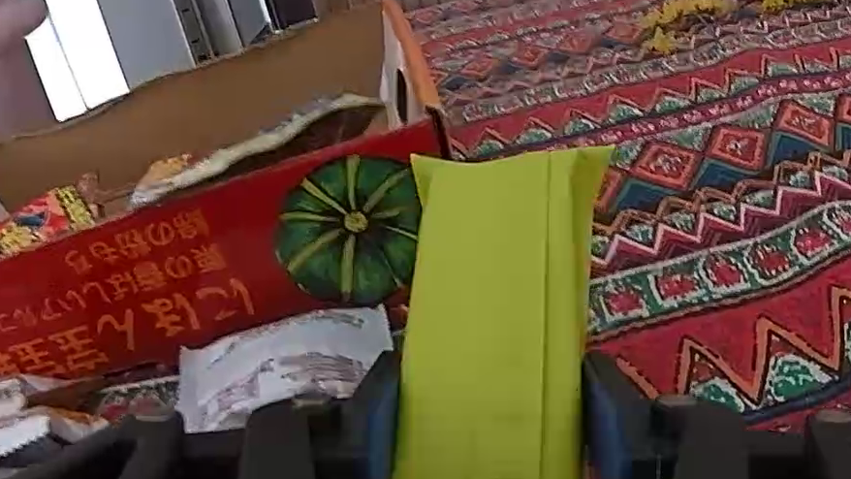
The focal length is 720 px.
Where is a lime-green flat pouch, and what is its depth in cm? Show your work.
Pixel: (498, 334)
Edge pixels: (402, 351), (582, 360)
Size in pixels = √((582 - 402)² + (360 - 351)²) = 180 px
Physical size ≈ 3.1 cm
Depth = focal length × physical size / size in pixels = 720 × 3.1 / 180 = 12.4 cm
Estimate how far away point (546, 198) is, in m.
0.142
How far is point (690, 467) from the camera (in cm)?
7.7
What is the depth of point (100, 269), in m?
0.231
